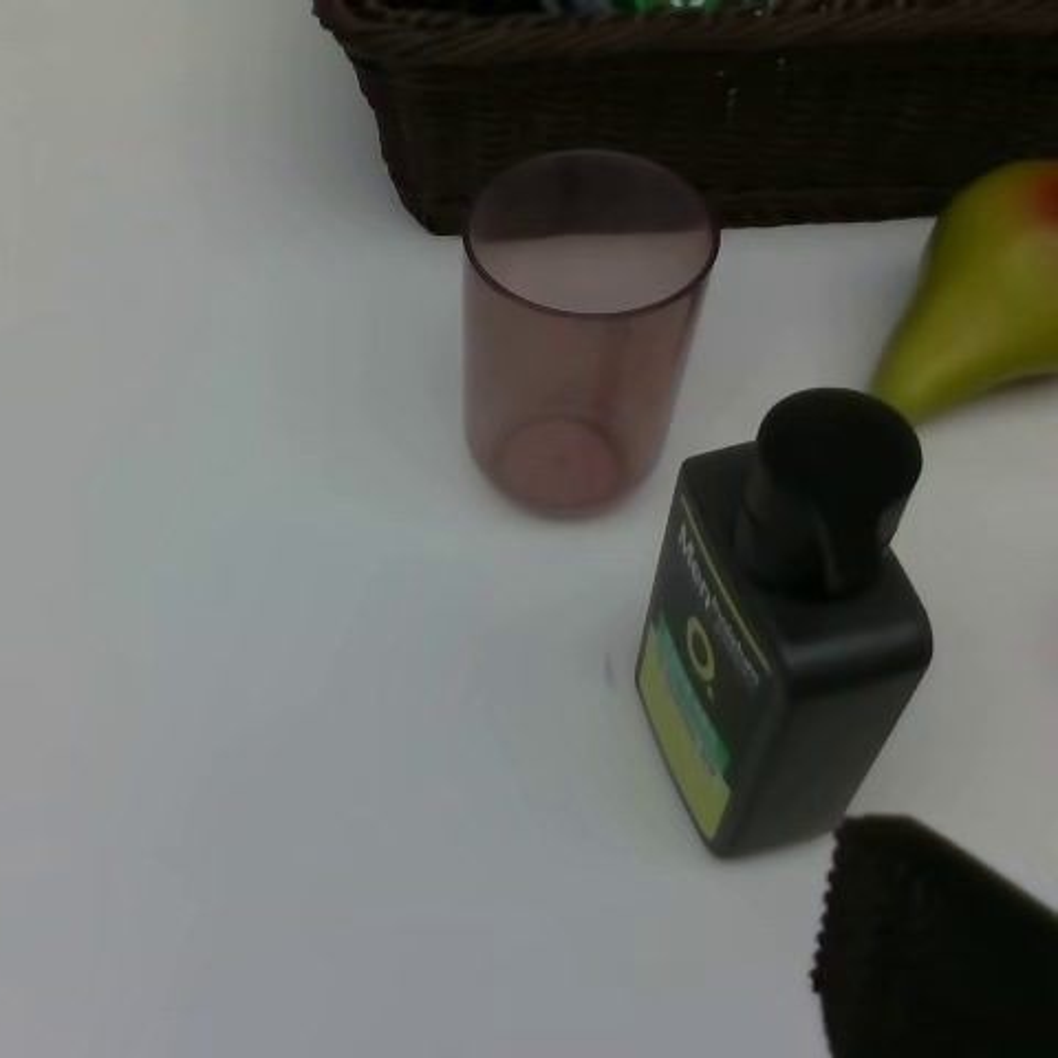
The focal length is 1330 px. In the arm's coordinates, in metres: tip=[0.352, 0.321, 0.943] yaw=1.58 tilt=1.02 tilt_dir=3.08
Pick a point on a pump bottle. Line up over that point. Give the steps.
Pump bottle: pixel (783, 640)
Spot straight below the gripper: below the picture
Error right in the picture ≈ 0.093 m
Error up in the picture ≈ 0.089 m
Picture right, in the arm's axes = (cos(yaw), sin(yaw)) = (cos(1.58), sin(1.58)) = (-0.009, 1.000)
Picture up, in the arm's axes = (-sin(yaw), cos(yaw)) = (-1.000, -0.009)
Move = error right × picture right + error up × picture up = 0.093 × (-0.009, 1.000) + 0.089 × (-1.000, -0.009) = (-0.090, 0.092) m
Goal = tip + move = (0.352, 0.321) + (-0.090, 0.092) = (0.262, 0.413) m
Distance to move = √((-0.090)² + 0.092²) = 0.129 m
Already lined up (within 0.02 m)? 0.129 ≥ 0.02, so no
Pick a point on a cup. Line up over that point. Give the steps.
Cup: pixel (589, 331)
Spot straight below the gripper: below the picture
Error right in the picture ≈ 0.068 m
Error up in the picture ≈ 0.188 m
Picture right, in the arm's axes = (cos(yaw), sin(yaw)) = (cos(1.58), sin(1.58)) = (-0.009, 1.000)
Picture up, in the arm's axes = (-sin(yaw), cos(yaw)) = (-1.000, -0.009)
Move = error right × picture right + error up × picture up = 0.068 × (-0.009, 1.000) + 0.188 × (-1.000, -0.009) = (-0.189, 0.066) m
Goal = tip + move = (0.352, 0.321) + (-0.189, 0.066) = (0.163, 0.387) m
Distance to move = √((-0.189)² + 0.066²) = 0.200 m
Already lined up (within 0.02 m)? 0.200 ≥ 0.02, so no
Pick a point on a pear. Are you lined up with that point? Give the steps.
Pear: pixel (981, 289)
Spot straight below the gripper: below the picture
Error right in the picture ≈ 0.197 m
Error up in the picture ≈ 0.240 m
Picture right, in the arm's axes = (cos(yaw), sin(yaw)) = (cos(1.58), sin(1.58)) = (-0.009, 1.000)
Picture up, in the arm's axes = (-sin(yaw), cos(yaw)) = (-1.000, -0.009)
Move = error right × picture right + error up × picture up = 0.197 × (-0.009, 1.000) + 0.240 × (-1.000, -0.009) = (-0.242, 0.195) m
Goal = tip + move = (0.352, 0.321) + (-0.242, 0.195) = (0.110, 0.516) m
Distance to move = √((-0.242)² + 0.195²) = 0.311 m
Lined up (within 0.02 m)? 0.311 ≥ 0.02, so no
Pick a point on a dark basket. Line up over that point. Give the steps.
Dark basket: pixel (706, 113)
Spot straight below the gripper: below the picture
Error right in the picture ≈ 0.123 m
Error up in the picture ≈ 0.308 m
Picture right, in the arm's axes = (cos(yaw), sin(yaw)) = (cos(1.58), sin(1.58)) = (-0.009, 1.000)
Picture up, in the arm's axes = (-sin(yaw), cos(yaw)) = (-1.000, -0.009)
Move = error right × picture right + error up × picture up = 0.123 × (-0.009, 1.000) + 0.308 × (-1.000, -0.009) = (-0.309, 0.120) m
Goal = tip + move = (0.352, 0.321) + (-0.309, 0.120) = (0.043, 0.441) m
Distance to move = √((-0.309)² + 0.120²) = 0.331 m
Already lined up (within 0.02 m)? 0.331 ≥ 0.02, so no
